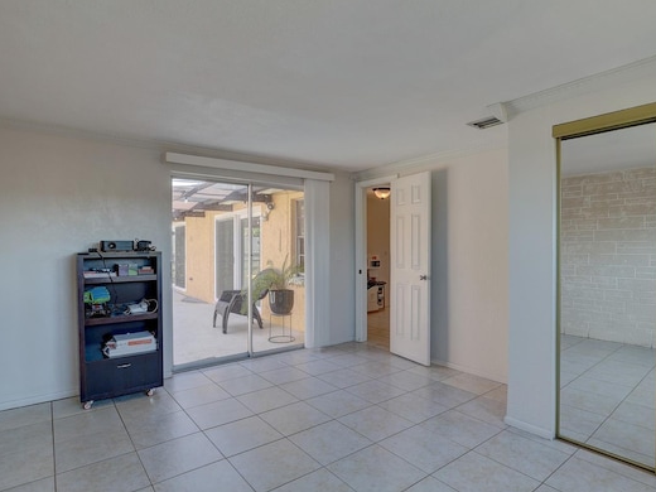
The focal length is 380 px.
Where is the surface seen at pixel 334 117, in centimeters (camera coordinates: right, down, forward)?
(5, -102, 304)

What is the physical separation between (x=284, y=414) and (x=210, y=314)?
7.06 ft

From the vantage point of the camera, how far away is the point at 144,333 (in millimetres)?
3471

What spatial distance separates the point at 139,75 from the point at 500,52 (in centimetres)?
206

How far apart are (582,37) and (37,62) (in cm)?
289

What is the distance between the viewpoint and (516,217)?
2.83 m

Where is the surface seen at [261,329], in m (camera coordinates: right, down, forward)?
(-0.87, 1.10, 4.96)

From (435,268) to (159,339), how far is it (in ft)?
9.88

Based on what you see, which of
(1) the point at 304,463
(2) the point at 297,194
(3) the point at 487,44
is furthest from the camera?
(2) the point at 297,194

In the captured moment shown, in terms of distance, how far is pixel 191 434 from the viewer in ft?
8.86

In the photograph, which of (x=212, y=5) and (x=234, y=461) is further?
(x=234, y=461)

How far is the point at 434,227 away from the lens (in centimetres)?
439

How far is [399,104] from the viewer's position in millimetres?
2755

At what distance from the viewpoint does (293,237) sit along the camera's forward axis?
5.10 metres

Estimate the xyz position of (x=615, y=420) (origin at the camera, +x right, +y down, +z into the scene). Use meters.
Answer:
(1.91, 1.17, 2.59)

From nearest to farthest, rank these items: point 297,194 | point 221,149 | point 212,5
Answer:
point 212,5 < point 221,149 < point 297,194

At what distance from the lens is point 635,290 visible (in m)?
2.52

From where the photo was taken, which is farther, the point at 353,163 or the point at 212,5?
the point at 353,163

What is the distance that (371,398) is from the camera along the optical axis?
339 centimetres

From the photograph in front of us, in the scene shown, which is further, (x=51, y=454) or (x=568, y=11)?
(x=51, y=454)

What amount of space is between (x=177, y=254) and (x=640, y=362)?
4072 millimetres

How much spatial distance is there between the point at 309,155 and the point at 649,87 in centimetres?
292

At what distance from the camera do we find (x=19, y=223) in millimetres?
3114
